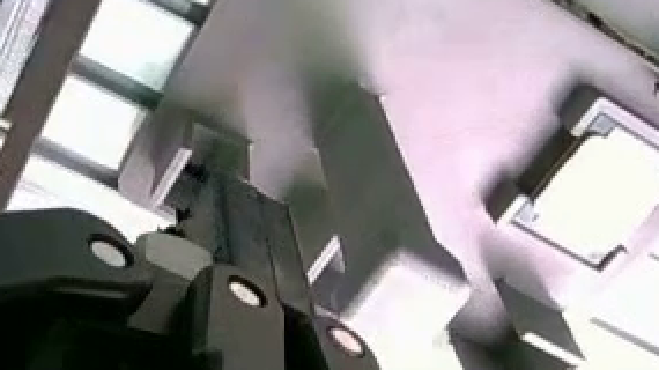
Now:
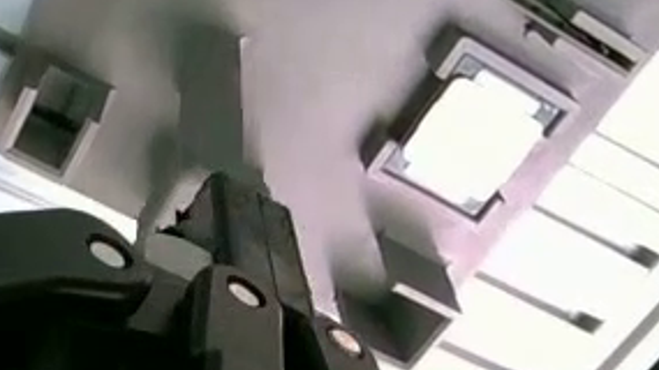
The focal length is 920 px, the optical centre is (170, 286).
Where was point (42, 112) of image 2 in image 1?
[191, 169]
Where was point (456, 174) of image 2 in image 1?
[584, 227]
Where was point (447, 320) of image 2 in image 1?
[571, 367]
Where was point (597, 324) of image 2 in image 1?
out of view
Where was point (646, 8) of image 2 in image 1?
out of view
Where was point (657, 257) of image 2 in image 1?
out of view
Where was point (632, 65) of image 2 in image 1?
out of view
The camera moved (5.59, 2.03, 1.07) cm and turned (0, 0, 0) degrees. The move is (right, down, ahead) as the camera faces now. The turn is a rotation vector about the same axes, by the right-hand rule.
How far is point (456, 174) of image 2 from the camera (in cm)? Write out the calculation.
Match in image 1: (584, 227)
Lens distortion: small
With the camera's turn undone = (584, 227) rotated by (0, 0, 0) degrees = (584, 227)
Parallax in x = 584 - 456 = 128 px
Pixels from centre = 584 - 170 = 414 px
Depth = (focal length × move right - pixels from centre × move ahead) / parallax = (920 × 5.59 - 414 × 1.07) / 128 = (5142.8 - 442.98) / 128 = 4699.82 / 128 = 36.7 cm
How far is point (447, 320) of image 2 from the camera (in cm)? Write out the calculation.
Match in image 1: (571, 367)
Lens distortion: small
With the camera's turn undone = (571, 367) rotated by (0, 0, 0) degrees = (571, 367)
Parallax in x = 571 - 447 = 124 px
Pixels from centre = 571 - 170 = 401 px
Depth = (focal length × move right - pixels from centre × move ahead) / parallax = (920 × 5.59 - 401 × 1.07) / 124 = (5142.8 - 429.07) / 124 = 4713.73 / 124 = 38.0 cm
